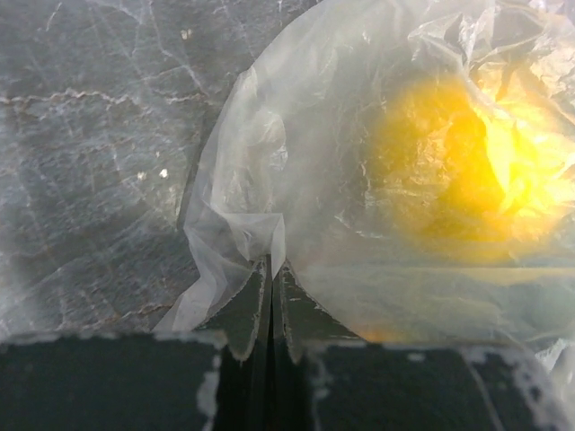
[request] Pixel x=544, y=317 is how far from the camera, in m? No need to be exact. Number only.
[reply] 0.21
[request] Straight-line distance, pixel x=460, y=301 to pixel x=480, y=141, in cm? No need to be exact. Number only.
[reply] 8
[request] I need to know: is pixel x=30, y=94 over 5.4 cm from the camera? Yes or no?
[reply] Yes.
